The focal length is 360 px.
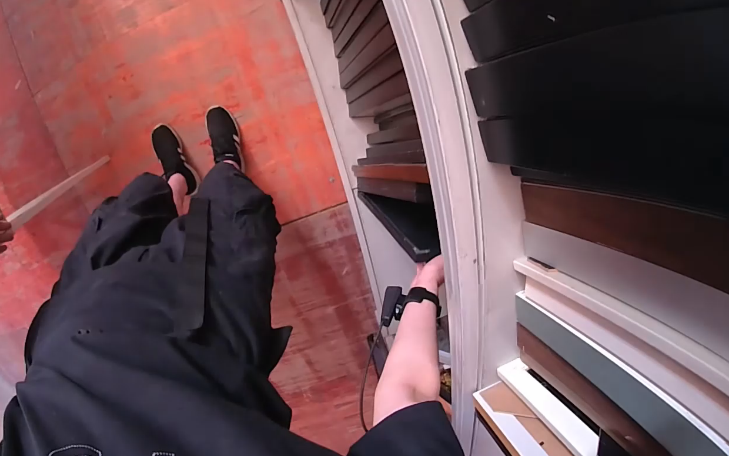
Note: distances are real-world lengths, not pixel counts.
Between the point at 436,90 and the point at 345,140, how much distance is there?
84.7 centimetres

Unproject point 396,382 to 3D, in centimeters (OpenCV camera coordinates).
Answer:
(4.6, 19.2, 42.4)

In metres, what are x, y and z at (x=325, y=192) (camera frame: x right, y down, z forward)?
(-0.140, -0.128, 1.305)

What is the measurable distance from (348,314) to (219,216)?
1111mm

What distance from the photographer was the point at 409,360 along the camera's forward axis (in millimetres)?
453

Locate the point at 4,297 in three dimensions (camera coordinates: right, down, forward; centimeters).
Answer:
(-159.5, 31.3, 99.1)

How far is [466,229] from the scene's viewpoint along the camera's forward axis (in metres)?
0.30

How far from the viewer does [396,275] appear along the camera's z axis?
1304 millimetres

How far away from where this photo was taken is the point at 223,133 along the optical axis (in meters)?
1.06

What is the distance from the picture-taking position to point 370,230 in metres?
1.21

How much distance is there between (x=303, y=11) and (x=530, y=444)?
41.71 inches

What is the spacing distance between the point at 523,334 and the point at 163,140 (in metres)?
1.14

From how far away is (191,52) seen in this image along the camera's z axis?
0.98m

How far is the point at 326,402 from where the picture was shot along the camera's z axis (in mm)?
1622

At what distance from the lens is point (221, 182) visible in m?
0.64

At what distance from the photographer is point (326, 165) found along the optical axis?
4.131ft

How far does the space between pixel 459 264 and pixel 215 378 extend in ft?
0.80
